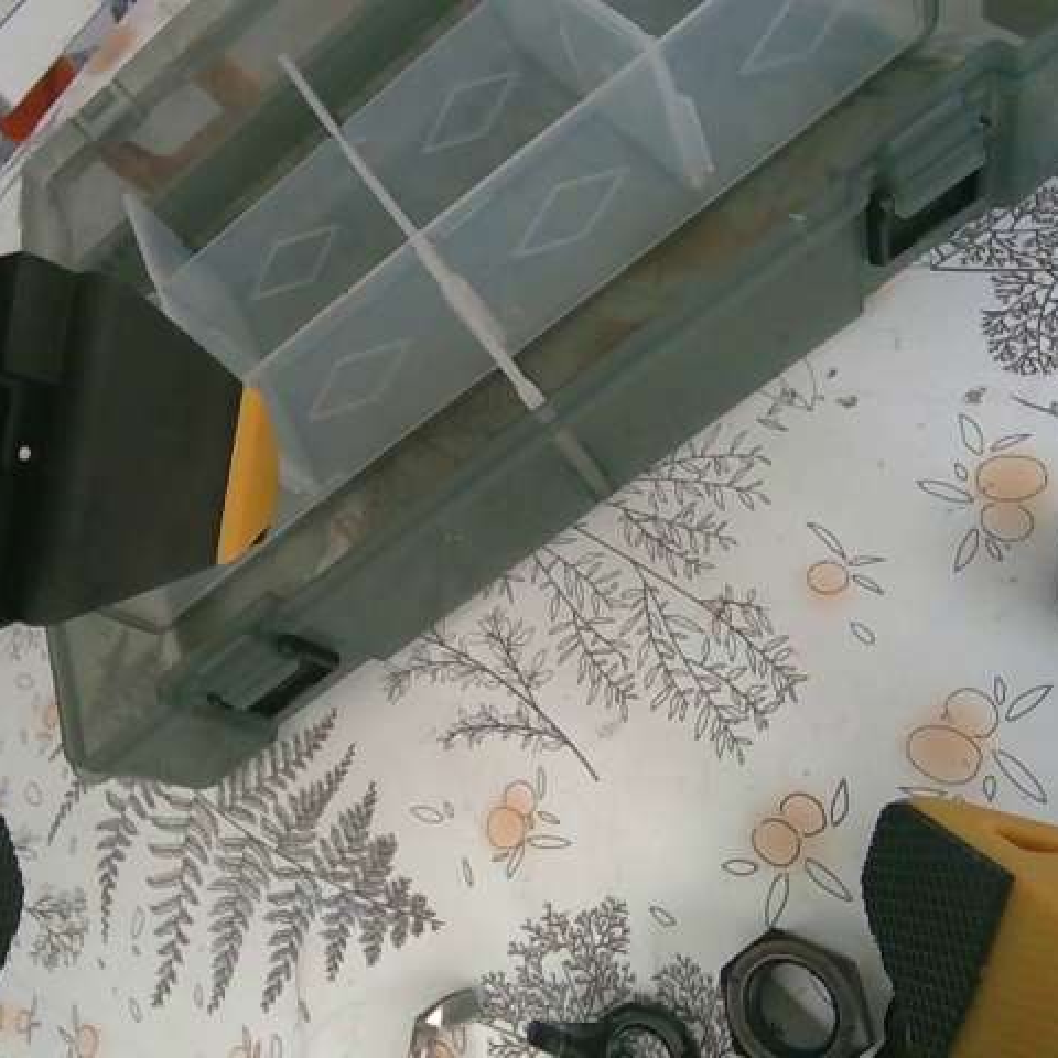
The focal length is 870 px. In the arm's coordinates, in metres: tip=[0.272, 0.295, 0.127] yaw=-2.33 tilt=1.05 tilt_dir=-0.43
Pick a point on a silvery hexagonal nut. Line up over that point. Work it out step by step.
Silvery hexagonal nut: pixel (776, 948)
Where the gripper would land: (706, 918)
Gap right in the picture: about 0.015 m
Gap up in the picture: about -0.007 m
Picture right, in the arm's axes = (cos(yaw), sin(yaw)) = (cos(-2.33), sin(-2.33)) = (-0.688, -0.725)
Picture up, in the arm's axes = (-sin(yaw), cos(yaw)) = (0.725, -0.688)
Move = gap right * picture right + gap up * picture up = 0.015 * (-0.688, -0.725) + (-0.007) * (0.725, -0.688) = (-0.015, -0.006) m
Target = tip + move = (0.272, 0.295) + (-0.015, -0.006) = (0.257, 0.289) m
Distance to move = sqrt((-0.015)^2 + (-0.006)^2) = 0.016 m
Lined up already (within 0.02 m)? 0.016 < 0.02, so yes
